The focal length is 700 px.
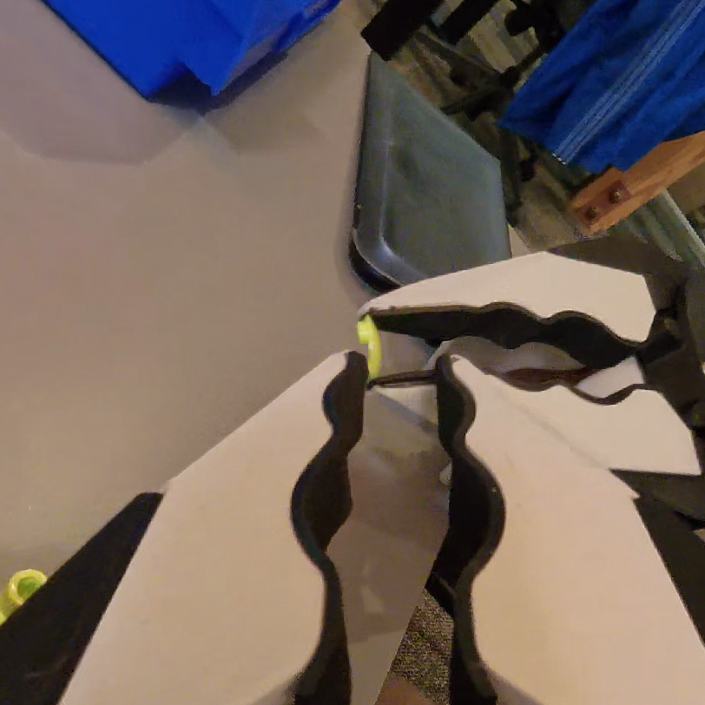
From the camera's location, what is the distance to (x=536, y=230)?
91.44 inches

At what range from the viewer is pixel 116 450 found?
0.668ft

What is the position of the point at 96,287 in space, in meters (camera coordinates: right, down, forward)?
(-0.078, -0.018, 0.230)

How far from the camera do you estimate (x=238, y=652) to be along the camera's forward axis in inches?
2.81

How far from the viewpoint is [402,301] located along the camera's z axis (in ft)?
0.554

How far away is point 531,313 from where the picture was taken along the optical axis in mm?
182

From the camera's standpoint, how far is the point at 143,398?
219mm

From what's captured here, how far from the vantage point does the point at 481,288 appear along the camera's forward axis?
0.178 metres

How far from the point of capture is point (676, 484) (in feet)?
0.599

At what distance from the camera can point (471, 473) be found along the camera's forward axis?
0.101 meters
